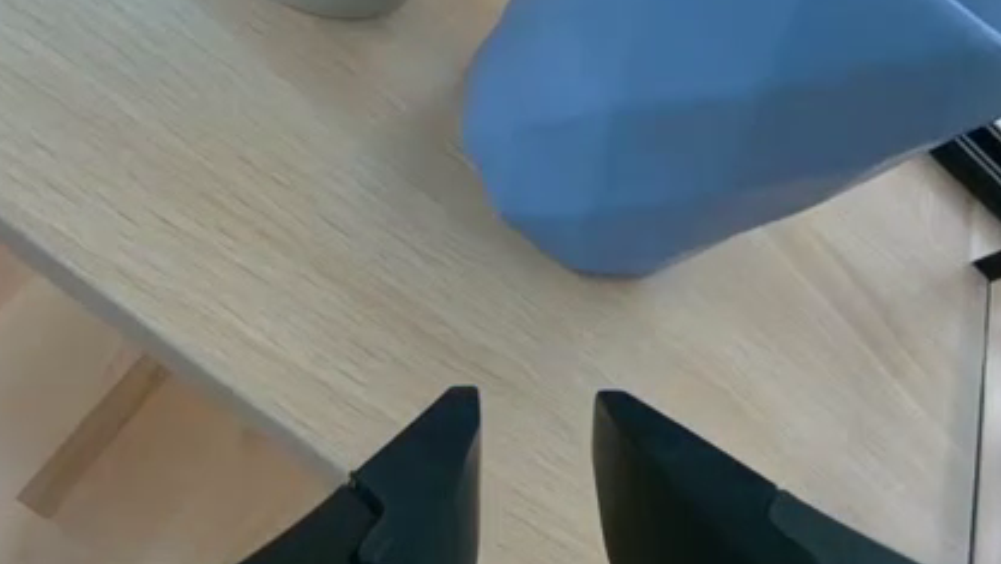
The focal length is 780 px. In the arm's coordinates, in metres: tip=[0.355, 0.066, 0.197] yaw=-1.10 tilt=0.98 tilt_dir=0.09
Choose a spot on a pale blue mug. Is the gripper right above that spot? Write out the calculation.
Pale blue mug: at (778, 63)
Spot straight below the gripper: (411, 497)
Offset right in the image: about 0.020 m
Offset up in the image: about 0.046 m
Image right, in the arm's axes = (cos(yaw), sin(yaw)) = (cos(-1.10), sin(-1.10)) = (0.454, -0.891)
Image up, in the arm's axes = (-sin(yaw), cos(yaw)) = (0.891, 0.454)
Move = offset right * image right + offset up * image up = 0.020 * (0.454, -0.891) + 0.046 * (0.891, 0.454) = (0.050, 0.003) m
Goal = tip + move = (0.355, 0.066) + (0.050, 0.003) = (0.405, 0.069) m
Distance to move = sqrt(0.050^2 + 0.003^2) = 0.050 m
Lined up (within 0.02 m)? 0.050 >= 0.02, so no
